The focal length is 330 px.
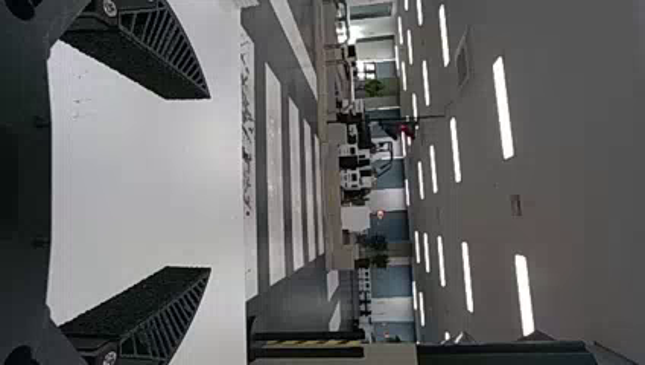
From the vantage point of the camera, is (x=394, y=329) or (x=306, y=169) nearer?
(x=306, y=169)

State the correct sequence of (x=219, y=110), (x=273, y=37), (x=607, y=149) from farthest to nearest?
(x=273, y=37) → (x=607, y=149) → (x=219, y=110)

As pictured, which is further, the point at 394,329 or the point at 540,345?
the point at 394,329

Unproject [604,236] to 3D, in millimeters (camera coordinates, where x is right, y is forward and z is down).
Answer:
(2058, 2433, 413)

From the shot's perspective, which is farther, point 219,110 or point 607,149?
point 607,149

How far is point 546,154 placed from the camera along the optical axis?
10.423 ft

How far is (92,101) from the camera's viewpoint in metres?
0.320

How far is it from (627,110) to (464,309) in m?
5.140

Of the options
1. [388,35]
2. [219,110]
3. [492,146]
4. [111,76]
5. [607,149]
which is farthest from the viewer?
[388,35]

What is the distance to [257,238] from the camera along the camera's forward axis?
9.391 ft

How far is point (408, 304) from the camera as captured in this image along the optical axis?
11.266 meters

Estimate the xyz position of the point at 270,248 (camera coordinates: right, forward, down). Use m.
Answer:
(-0.551, 3.158, 0.647)

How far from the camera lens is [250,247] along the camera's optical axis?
8.823 feet

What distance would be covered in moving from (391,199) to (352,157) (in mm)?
3027

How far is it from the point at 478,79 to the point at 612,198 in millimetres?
3158

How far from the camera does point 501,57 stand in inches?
162.04

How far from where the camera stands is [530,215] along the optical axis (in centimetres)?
356.5

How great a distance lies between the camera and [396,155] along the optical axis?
11521mm

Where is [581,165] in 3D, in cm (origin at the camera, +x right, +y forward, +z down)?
(205.4, 264.6, -13.0)

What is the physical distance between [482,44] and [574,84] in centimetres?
231.1

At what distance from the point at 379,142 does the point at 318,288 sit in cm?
687.1

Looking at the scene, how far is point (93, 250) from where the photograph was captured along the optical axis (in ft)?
1.025

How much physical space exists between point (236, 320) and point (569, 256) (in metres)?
3.252
